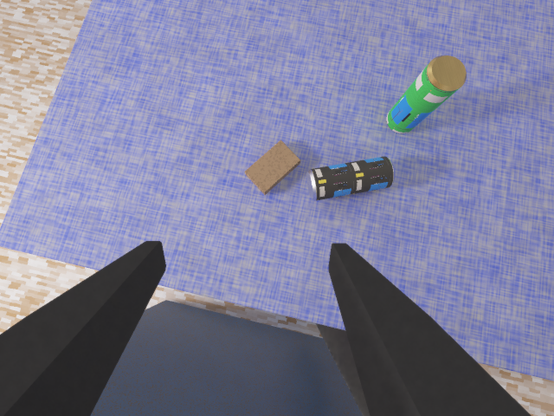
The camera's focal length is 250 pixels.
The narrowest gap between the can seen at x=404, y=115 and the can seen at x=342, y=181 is 6.7 centimeters.
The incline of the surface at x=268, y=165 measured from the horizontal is 0 deg.
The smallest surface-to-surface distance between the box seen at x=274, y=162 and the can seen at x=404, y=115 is 17.7 centimeters.
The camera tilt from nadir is 9 deg.
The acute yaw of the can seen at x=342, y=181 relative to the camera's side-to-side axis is 10 deg.
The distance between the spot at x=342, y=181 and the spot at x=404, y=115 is 15.3 centimeters.
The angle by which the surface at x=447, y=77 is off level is 0 deg.
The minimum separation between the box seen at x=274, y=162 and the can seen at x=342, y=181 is 2.4 centimeters.
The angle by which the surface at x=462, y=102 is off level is 0 deg.
